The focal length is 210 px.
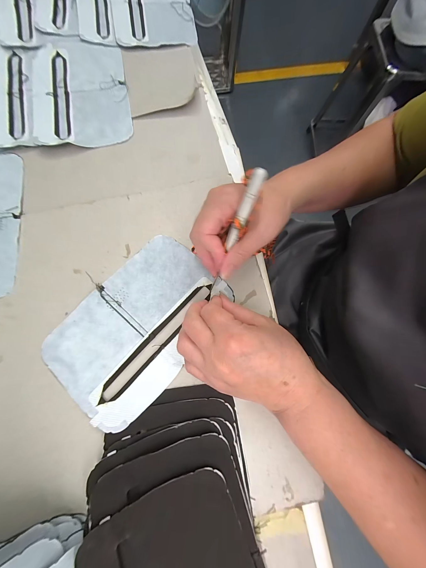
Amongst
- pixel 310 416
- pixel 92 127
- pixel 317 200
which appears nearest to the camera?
pixel 310 416

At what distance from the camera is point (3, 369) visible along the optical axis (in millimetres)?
232

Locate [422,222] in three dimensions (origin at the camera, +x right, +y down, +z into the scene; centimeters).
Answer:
(17.9, -5.2, 18.0)

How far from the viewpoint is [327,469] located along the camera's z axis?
168 mm

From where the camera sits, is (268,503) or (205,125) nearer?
(268,503)

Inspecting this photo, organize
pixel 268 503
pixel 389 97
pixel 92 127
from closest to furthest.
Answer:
1. pixel 268 503
2. pixel 92 127
3. pixel 389 97

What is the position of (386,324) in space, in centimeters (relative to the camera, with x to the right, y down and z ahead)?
(15.8, 3.7, 19.3)

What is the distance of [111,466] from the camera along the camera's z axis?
198 millimetres

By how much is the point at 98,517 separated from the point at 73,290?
0.701ft

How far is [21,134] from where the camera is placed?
29.2cm

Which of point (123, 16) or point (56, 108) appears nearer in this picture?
point (56, 108)

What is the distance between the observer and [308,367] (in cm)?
17.7

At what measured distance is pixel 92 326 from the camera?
239mm

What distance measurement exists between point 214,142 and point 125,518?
0.421 metres

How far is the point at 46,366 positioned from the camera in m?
0.230

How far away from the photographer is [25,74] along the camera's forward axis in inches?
12.57

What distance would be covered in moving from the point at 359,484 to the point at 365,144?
0.343 meters

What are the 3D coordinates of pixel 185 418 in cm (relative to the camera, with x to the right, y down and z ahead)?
(-2.8, 13.5, 21.6)

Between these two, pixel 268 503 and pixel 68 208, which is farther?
pixel 68 208

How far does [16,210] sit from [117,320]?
196 millimetres

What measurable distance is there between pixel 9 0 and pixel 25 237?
43.7 centimetres

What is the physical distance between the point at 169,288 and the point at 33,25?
0.492m

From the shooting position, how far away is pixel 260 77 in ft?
4.579
